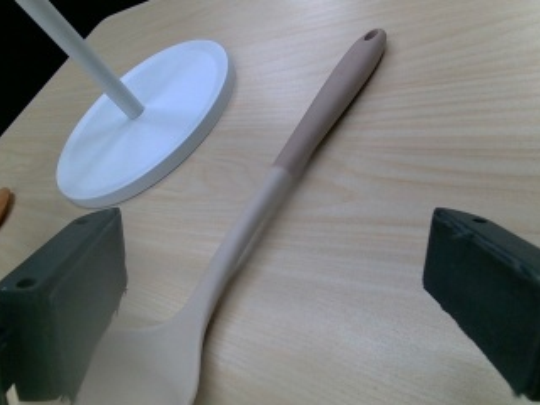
### I'm about to grab the handle @ (353, 71). How wide is it?
0.7 inches

### Based on this photo, what's the distance between the white stand @ (147, 122) and the handle @ (353, 71)?
7.6 inches

### Is the white stand nearer the camera than the handle @ (353, 71), or is it the reverse?
The handle

